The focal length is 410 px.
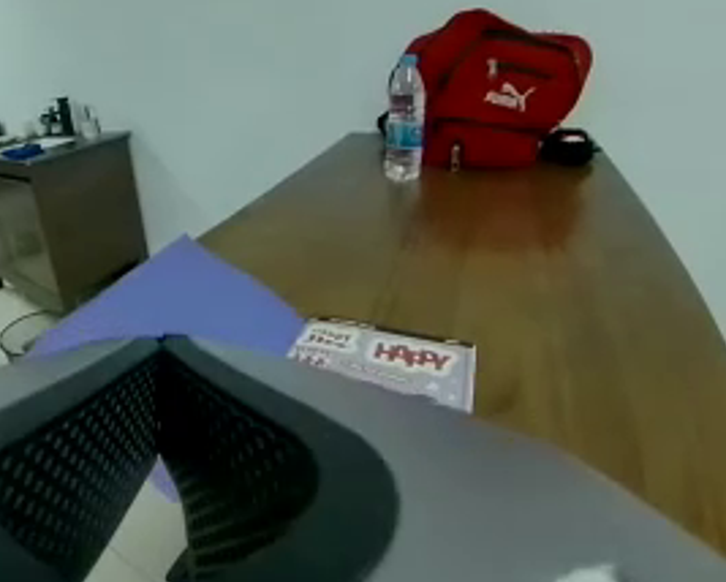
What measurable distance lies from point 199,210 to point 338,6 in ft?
2.79

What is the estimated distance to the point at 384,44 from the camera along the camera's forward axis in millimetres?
942

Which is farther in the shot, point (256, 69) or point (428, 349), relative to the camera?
point (256, 69)

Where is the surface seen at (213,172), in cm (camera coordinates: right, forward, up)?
(-48.0, 128.6, 38.3)

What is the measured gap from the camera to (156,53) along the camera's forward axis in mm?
1095

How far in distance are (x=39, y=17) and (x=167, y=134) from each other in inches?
36.44

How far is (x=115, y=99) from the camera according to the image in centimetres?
124.3

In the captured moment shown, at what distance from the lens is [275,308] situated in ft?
1.29

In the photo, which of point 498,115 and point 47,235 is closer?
point 498,115

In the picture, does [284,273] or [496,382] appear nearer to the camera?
[496,382]

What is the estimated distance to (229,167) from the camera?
1.26m

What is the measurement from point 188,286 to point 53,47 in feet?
5.60

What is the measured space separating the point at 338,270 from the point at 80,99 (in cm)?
154.6

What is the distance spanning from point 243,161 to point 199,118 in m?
0.21

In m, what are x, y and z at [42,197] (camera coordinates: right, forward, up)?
(-1.027, 1.053, 0.252)

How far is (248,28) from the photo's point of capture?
989 millimetres

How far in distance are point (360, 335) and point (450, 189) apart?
408 millimetres

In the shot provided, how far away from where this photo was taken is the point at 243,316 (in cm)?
36.8

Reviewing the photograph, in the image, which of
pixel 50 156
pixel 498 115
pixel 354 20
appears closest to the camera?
pixel 498 115

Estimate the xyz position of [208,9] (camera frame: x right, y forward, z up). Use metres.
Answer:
(-0.403, 0.977, 0.828)

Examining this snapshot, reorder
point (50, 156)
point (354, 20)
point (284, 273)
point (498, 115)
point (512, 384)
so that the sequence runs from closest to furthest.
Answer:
1. point (512, 384)
2. point (284, 273)
3. point (498, 115)
4. point (354, 20)
5. point (50, 156)

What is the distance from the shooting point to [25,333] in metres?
1.01

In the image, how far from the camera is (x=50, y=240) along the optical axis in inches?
44.63
